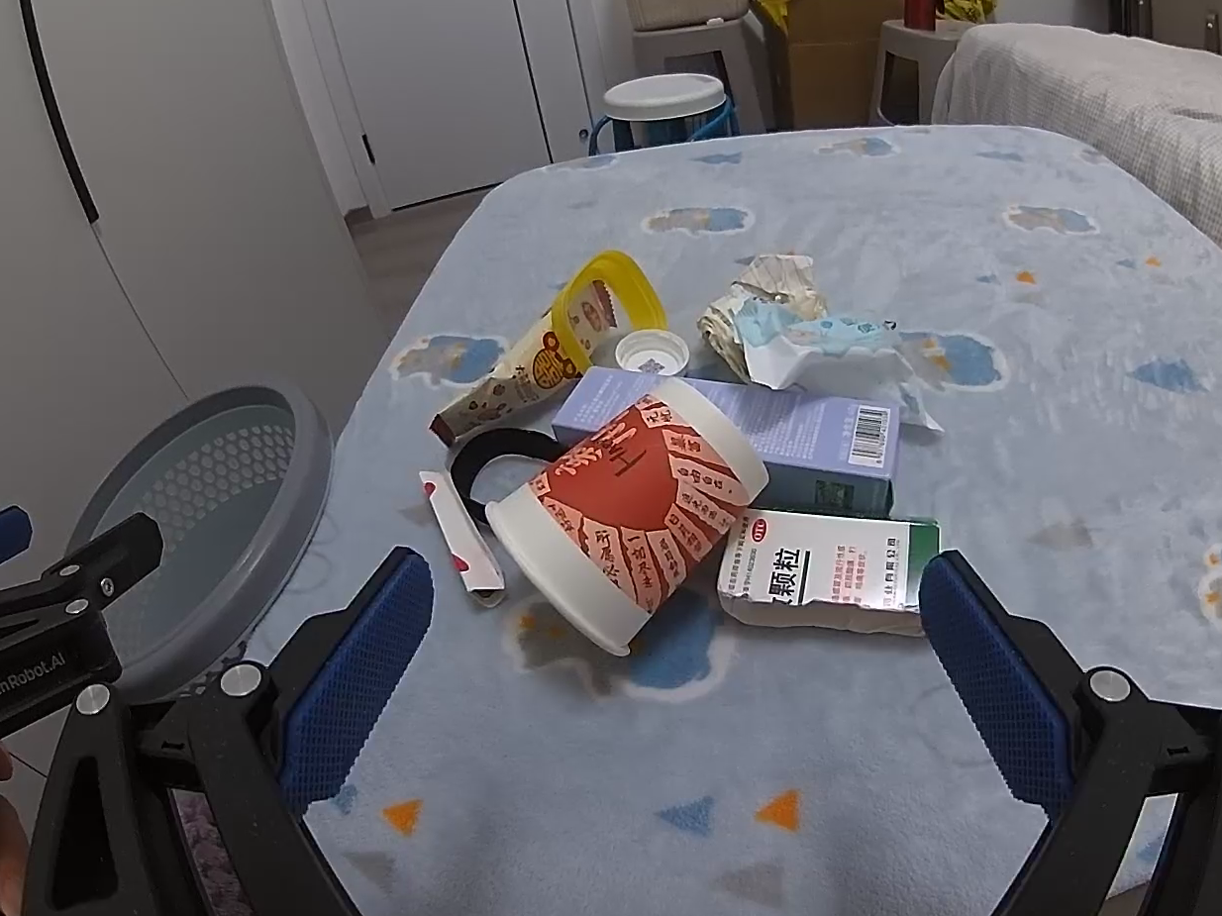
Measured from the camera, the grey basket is forty-one centimetres away.
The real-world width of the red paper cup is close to six centimetres.
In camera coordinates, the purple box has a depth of twenty-four centimetres.
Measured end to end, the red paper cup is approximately eight centimetres.
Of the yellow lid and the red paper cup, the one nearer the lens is the red paper cup.
